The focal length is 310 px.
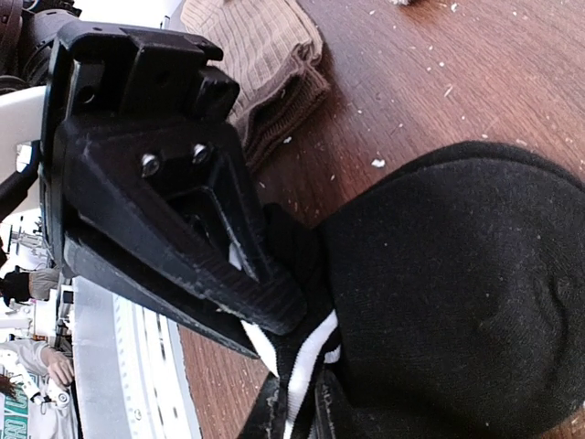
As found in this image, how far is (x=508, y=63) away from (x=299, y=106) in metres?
0.084

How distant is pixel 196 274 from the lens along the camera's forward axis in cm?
7.7

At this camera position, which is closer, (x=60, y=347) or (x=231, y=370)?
(x=231, y=370)

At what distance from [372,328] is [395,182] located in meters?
0.045

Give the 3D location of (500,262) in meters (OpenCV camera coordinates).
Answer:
(0.052, 0.012, 0.067)

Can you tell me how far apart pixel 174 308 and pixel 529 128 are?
0.379ft

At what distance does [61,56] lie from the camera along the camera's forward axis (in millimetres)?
61

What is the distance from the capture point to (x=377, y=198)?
96 mm

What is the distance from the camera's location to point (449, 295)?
7.5 centimetres

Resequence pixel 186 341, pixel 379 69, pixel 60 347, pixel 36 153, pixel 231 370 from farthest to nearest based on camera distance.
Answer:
pixel 60 347 → pixel 186 341 → pixel 231 370 → pixel 379 69 → pixel 36 153

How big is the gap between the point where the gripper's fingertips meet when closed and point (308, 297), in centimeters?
3.0

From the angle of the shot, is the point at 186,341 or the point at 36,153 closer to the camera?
the point at 36,153

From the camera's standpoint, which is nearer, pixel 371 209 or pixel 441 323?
pixel 441 323

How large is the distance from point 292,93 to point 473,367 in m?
0.117

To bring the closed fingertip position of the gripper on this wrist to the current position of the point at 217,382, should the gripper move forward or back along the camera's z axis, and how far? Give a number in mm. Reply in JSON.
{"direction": "forward", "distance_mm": 48}

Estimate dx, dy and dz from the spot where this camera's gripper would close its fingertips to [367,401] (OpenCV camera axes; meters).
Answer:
(0.021, 0.003, -0.008)

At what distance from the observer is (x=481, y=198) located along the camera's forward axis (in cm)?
7.2

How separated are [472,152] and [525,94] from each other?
0.084 ft

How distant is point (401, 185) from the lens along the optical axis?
0.091 metres

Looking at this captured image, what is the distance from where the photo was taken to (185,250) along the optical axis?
76mm

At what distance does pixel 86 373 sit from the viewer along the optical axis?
374mm

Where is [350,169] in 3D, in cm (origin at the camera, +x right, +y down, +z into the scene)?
(1.9, -1.7, 10.9)

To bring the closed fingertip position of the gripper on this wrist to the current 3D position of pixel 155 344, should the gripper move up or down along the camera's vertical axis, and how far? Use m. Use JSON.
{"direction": "down", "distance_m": 0.037}

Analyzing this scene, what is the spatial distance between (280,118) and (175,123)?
0.166 feet

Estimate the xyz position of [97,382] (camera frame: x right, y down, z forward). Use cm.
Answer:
(-26.4, 21.9, 31.2)

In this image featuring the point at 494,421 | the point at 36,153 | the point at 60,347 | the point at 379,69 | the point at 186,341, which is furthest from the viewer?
the point at 60,347

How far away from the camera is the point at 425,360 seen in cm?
7.5
